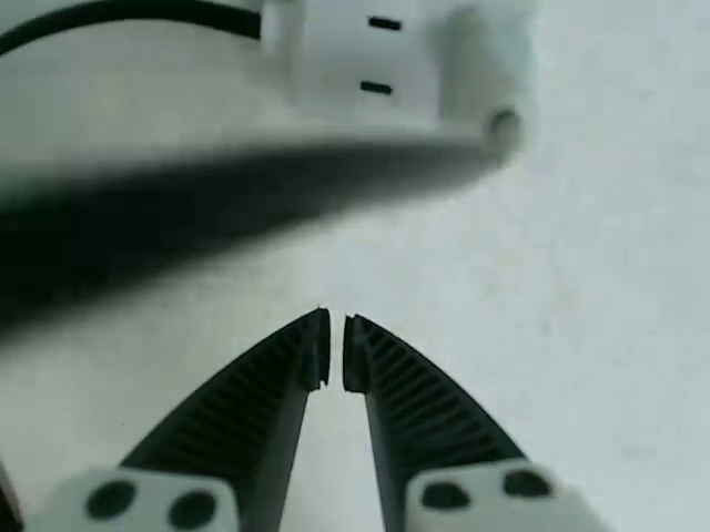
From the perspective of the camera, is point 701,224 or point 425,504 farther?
point 701,224

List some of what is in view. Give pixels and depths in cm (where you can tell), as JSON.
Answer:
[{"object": "dark cable", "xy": [222, 188]}, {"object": "white socket", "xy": [378, 57], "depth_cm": 12.3}]

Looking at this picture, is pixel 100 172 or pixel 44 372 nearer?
pixel 100 172

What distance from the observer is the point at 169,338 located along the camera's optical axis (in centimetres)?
17.1

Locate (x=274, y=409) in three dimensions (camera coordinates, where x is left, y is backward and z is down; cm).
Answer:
(1.4, -9.7, 2.9)

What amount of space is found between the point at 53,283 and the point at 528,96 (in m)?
0.150

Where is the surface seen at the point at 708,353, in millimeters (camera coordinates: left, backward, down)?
(-118, -166, 31)

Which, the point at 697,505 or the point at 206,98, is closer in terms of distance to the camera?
the point at 206,98

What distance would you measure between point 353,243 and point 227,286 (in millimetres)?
43

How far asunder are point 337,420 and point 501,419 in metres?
0.061

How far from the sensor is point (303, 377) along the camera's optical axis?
11.2 centimetres

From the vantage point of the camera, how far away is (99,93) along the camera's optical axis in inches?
5.09

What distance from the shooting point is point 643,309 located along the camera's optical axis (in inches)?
6.21

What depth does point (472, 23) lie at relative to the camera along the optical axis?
0.117m

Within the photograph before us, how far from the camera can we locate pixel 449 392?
0.102 m

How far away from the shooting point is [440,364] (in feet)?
0.570

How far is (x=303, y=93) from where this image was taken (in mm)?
128

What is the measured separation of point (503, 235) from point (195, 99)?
0.092 metres
